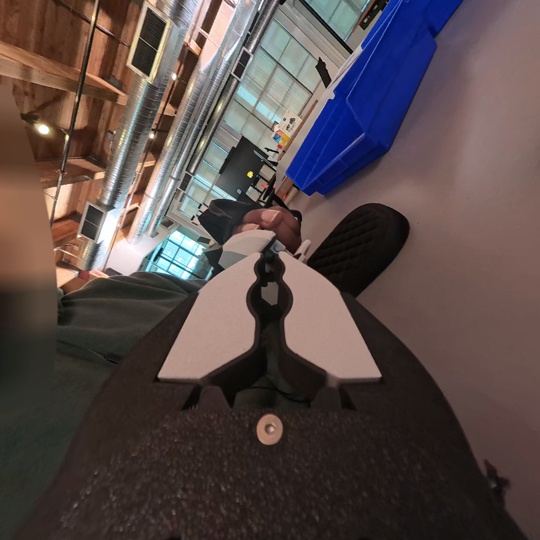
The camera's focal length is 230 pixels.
* **point (234, 229) distance from lens:** 19.5 cm
* **point (531, 260) distance from lens:** 12.5 cm
* **point (218, 72) distance from lens:** 480.4 cm
* **point (443, 269) distance from lens:** 16.8 cm
* **point (120, 398) distance from lens:** 5.8 cm
* **point (305, 335) distance from lens:** 7.6 cm
* **depth reading for point (536, 535):** 8.1 cm
